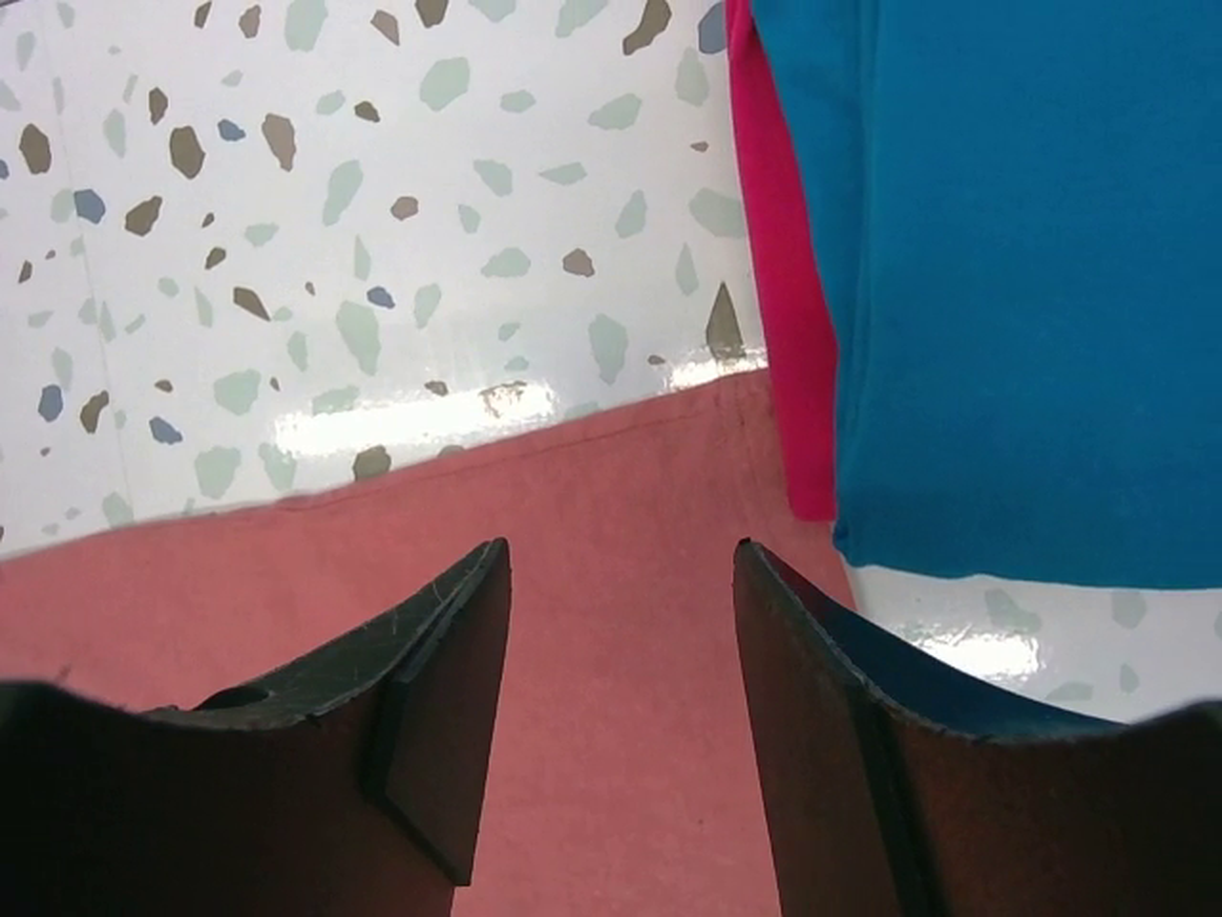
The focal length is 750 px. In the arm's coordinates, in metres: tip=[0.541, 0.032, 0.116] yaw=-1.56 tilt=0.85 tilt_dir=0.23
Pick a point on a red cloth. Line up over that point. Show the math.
Red cloth: at (799, 335)
Where the gripper would land: (695, 510)
Offset right in the picture ~ 0.034 m
Offset up in the picture ~ 0.052 m
Picture right, in the arm's axes = (cos(yaw), sin(yaw)) = (cos(-1.56), sin(-1.56)) = (0.011, -1.000)
Picture up, in the arm's axes = (-sin(yaw), cos(yaw)) = (1.000, 0.011)
Move = offset right * picture right + offset up * picture up = 0.034 * (0.011, -1.000) + 0.052 * (1.000, 0.011) = (0.052, -0.033) m
Goal = tip + move = (0.541, 0.032) + (0.052, -0.033) = (0.593, -0.001) m
Distance to move = sqrt(0.052**2 + (-0.033)**2) = 0.062 m
Already lined up (within 0.02 m)? 0.062 >= 0.02, so no
